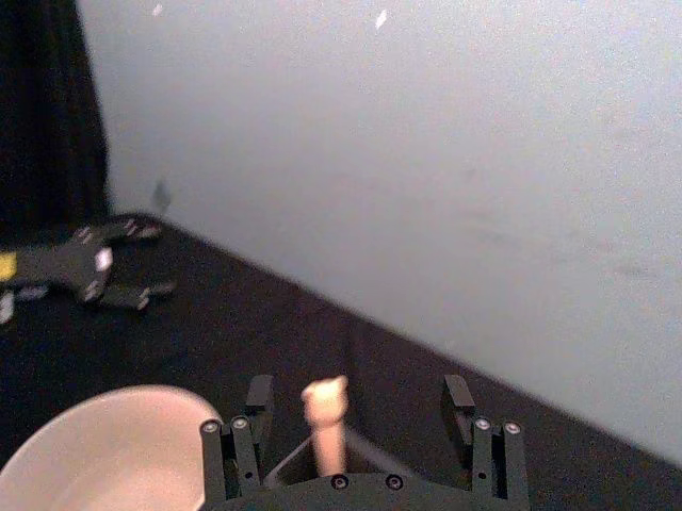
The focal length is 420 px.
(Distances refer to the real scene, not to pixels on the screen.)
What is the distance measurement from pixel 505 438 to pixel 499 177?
1.104ft

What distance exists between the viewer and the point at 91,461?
12.15 inches

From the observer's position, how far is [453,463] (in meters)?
0.37

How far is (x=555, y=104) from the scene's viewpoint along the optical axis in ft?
1.20

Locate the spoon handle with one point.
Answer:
[327,417]

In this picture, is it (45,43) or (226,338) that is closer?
(226,338)

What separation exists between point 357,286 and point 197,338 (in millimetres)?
216

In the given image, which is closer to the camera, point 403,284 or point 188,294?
point 403,284

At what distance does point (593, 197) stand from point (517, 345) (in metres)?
0.17

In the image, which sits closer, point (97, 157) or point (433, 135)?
point (433, 135)

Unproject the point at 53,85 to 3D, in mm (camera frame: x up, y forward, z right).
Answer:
(334, 815, -558)

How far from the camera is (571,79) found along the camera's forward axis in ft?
1.16

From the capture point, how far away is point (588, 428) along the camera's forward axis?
1.360 feet

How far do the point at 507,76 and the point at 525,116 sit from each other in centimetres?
4.1

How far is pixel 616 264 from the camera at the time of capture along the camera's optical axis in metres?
0.37

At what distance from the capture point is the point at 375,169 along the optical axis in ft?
1.66

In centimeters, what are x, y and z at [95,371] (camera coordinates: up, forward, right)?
(-12.3, 44.3, -25.8)

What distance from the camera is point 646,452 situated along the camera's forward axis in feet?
1.29
